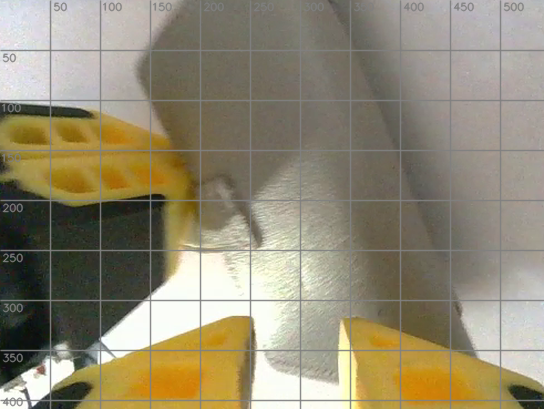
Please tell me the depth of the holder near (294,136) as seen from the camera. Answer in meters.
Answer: 0.10 metres.
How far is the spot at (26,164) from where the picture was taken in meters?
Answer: 0.11 metres.
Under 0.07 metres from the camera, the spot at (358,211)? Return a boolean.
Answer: False
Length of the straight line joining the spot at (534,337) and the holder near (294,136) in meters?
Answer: 0.08 metres.
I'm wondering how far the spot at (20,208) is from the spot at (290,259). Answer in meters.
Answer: 0.06 metres.
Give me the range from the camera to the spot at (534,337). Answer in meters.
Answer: 0.10 metres.
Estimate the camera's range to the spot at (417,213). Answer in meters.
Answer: 0.10 metres.
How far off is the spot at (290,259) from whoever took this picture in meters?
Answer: 0.11 metres.
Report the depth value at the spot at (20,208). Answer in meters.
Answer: 0.10 metres.
